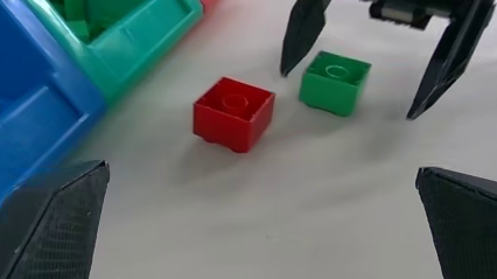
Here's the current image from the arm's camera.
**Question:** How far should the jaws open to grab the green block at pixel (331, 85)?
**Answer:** 3.1 centimeters

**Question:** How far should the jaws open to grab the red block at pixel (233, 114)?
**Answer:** 3.7 centimeters

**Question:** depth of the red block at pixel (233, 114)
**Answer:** 21.8 centimeters

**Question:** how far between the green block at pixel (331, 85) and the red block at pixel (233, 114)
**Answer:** 5.6 centimeters

